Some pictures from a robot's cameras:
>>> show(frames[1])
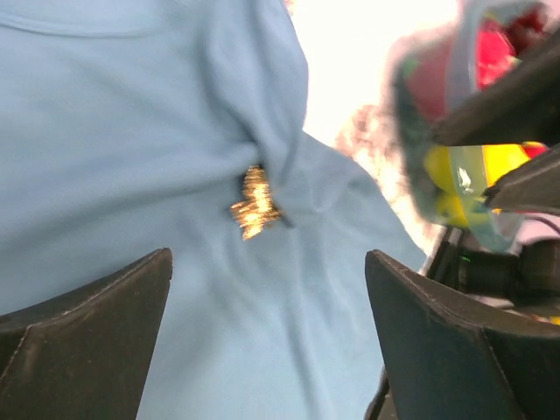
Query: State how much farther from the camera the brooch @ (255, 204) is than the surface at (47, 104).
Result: The brooch @ (255, 204) sits 70 mm further back.
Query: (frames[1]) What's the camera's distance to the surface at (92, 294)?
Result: Estimated at 94 mm.
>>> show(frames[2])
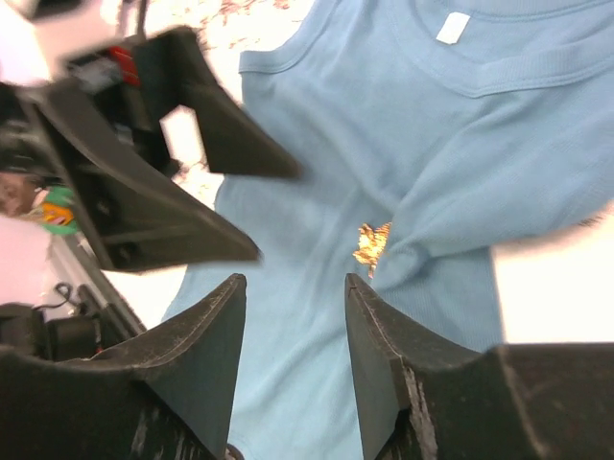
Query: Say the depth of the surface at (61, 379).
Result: Estimated at 43 mm.
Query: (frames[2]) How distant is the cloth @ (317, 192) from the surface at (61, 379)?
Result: It's about 263 mm.
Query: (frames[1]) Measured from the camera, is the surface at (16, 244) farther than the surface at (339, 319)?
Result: No
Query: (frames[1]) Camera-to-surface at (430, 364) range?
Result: I'd say 86 mm.
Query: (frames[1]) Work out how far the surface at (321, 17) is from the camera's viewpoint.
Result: Approximately 268 mm.
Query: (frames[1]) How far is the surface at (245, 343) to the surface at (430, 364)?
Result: approx 151 mm
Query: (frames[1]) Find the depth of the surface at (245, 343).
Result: Close to 217 mm.
